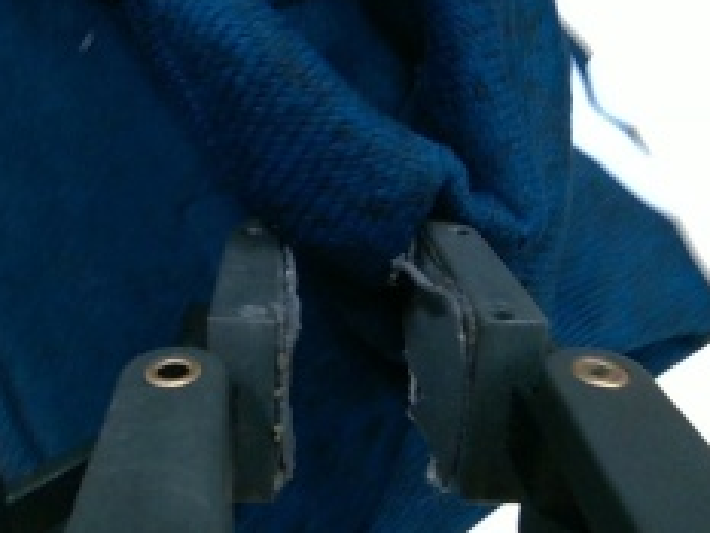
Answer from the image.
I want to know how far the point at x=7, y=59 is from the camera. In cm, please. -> Somewhere near 17 centimetres.
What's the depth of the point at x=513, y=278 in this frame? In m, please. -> Somewhere near 0.09 metres.
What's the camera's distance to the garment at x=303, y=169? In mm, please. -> I'd say 97 millimetres.
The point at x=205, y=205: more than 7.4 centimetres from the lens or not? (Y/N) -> Y
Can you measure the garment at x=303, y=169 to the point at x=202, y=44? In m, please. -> Roughly 0.02 metres in a straight line.
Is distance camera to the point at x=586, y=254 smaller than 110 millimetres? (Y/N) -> N
